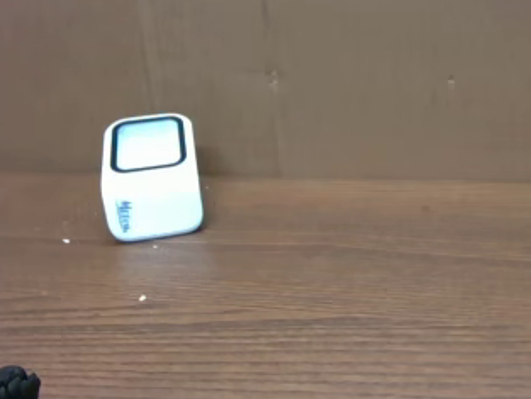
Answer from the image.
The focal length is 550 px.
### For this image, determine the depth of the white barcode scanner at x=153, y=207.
Its depth is about 51.4 centimetres.

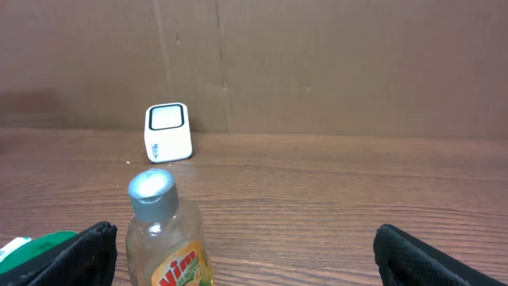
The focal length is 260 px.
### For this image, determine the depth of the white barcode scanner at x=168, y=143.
Its depth is about 51.1 centimetres.

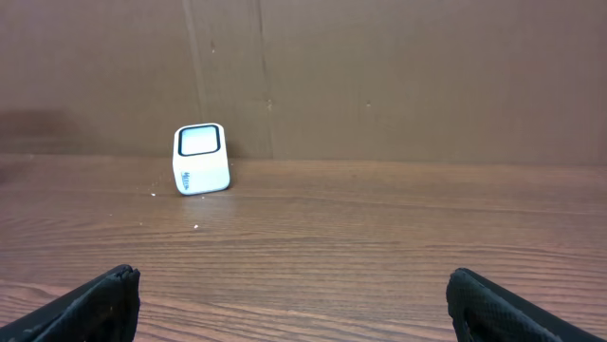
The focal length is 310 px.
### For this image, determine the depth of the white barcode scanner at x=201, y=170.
Its depth is about 51.1 centimetres.

